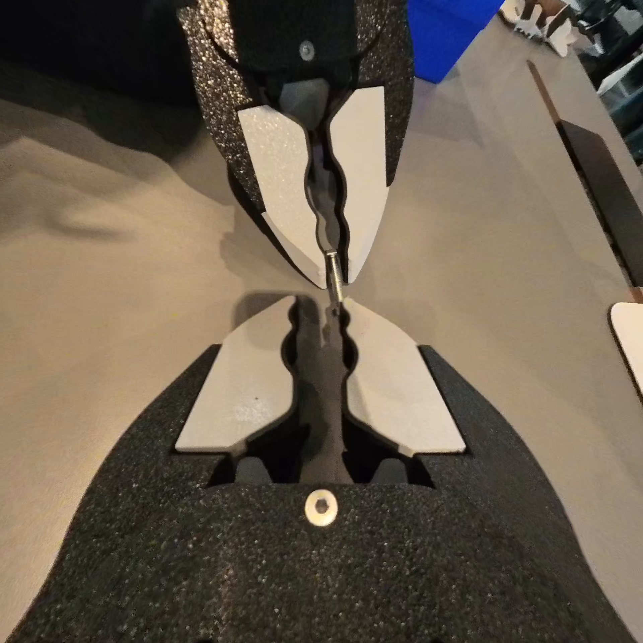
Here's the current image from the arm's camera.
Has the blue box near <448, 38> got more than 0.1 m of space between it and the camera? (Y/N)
Y
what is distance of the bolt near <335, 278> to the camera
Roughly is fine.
0.15 m
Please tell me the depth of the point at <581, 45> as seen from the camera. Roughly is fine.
0.47 m
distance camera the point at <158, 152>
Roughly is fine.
0.16 m
